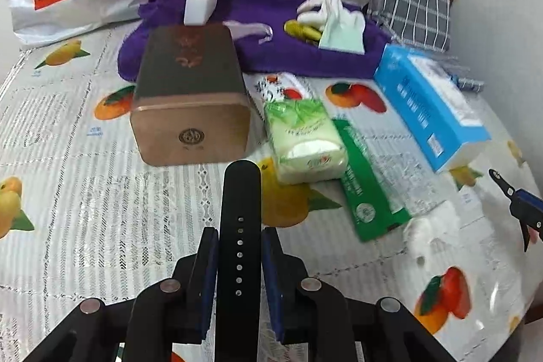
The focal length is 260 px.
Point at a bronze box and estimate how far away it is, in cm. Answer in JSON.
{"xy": [192, 111], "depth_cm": 16.2}
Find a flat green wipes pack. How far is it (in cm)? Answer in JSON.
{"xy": [367, 184], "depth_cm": 20.3}
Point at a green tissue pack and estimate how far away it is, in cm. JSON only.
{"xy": [305, 141], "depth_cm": 19.2}
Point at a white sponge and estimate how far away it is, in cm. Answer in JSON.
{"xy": [202, 8], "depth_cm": 30.3}
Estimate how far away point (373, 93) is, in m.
0.289
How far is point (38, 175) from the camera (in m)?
0.184
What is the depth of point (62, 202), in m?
0.175
